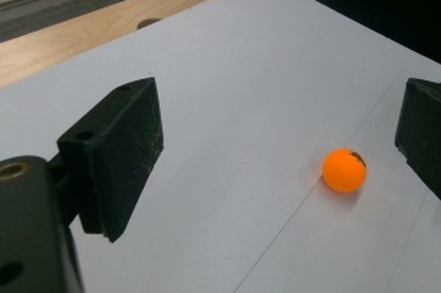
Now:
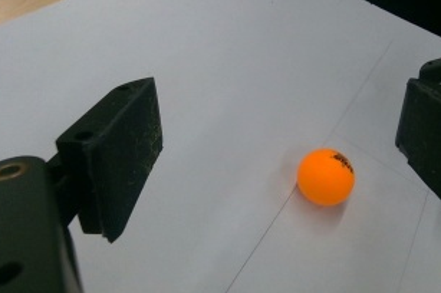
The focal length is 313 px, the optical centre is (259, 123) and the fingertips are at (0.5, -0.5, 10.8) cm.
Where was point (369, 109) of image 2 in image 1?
[381, 123]
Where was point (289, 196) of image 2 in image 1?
[315, 184]
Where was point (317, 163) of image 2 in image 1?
[338, 158]
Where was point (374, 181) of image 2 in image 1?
[383, 179]
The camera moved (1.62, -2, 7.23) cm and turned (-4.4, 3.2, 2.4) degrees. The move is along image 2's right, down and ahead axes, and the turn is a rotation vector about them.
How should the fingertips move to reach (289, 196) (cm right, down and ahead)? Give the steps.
In image 1: (315, 184)
Lens distortion: small
With the camera's turn undone = (315, 184) rotated by (4.4, -3.2, -2.4) degrees = (299, 157)
Disparity in y = 157 - 196 = -39 px
Pixels from centre = 157 - 123 = 34 px
Depth = (focal length * move down - pixels from centre * move ahead) / disparity = (313 * (-2) - 34 * 7.23) / (-39) = (-626 - 245.82) / (-39) = -871.82 / (-39) = 22.4 cm
Right of the camera = (x - centre x) * depth / focal length = (289 - 259) * 22.4 / 313 = 2.1 cm
Down from the camera = (y - centre y) * depth / focal length = (196 - 123) * 22.4 / 313 = 5.2 cm
From the fingertips = (right, down, depth) - fingertips = (2.1, 5.2, 22.4) - (0.5, -0.5, 10.8) = (1.6, 5.7, 11.6) cm
Between the fingers? no
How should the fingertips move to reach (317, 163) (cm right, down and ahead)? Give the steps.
In image 1: (338, 158)
Lens distortion: small
With the camera's turn undone = (338, 158) rotated by (4.4, -3.2, -2.4) degrees = (320, 131)
Disparity in y = 131 - 163 = -32 px
Pixels from centre = 131 - 123 = 8 px
Depth = (focal length * move down - pixels from centre * move ahead) / disparity = (313 * (-2) - 8 * 7.23) / (-32) = (-626 - 57.84) / (-32) = -683.84 / (-32) = 21.4 cm
Right of the camera = (x - centre x) * depth / focal length = (317 - 259) * 21.4 / 313 = 4.0 cm
Down from the camera = (y - centre y) * depth / focal length = (163 - 123) * 21.4 / 313 = 2.7 cm
From the fingertips = (right, down, depth) - fingertips = (4.0, 2.7, 21.4) - (0.5, -0.5, 10.8) = (3.5, 3.2, 10.6) cm
Between the fingers? no
